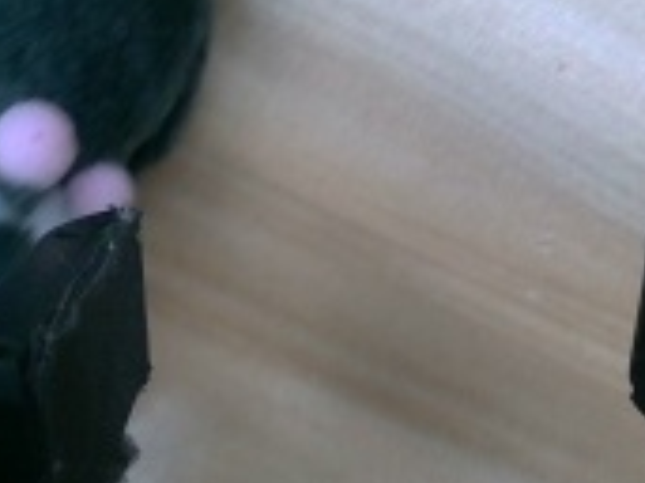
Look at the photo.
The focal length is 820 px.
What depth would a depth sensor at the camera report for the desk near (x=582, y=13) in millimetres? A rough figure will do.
146 mm
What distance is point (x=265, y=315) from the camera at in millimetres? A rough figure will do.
142 mm
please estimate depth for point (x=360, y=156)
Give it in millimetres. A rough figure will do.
143 mm
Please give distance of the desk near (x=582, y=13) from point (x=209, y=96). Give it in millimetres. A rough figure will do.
68 mm
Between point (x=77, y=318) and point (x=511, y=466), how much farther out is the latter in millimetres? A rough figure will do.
69 mm
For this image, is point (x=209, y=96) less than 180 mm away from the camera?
Yep
